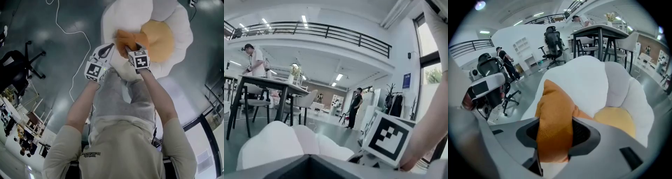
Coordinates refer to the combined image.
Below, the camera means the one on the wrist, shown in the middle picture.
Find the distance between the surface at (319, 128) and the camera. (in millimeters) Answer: Relative to the camera, the surface at (319, 128) sits at a depth of 1983 millimeters.
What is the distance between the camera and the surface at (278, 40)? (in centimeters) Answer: The surface at (278, 40) has a depth from the camera of 289.7 centimeters.
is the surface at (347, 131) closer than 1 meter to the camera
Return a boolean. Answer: false
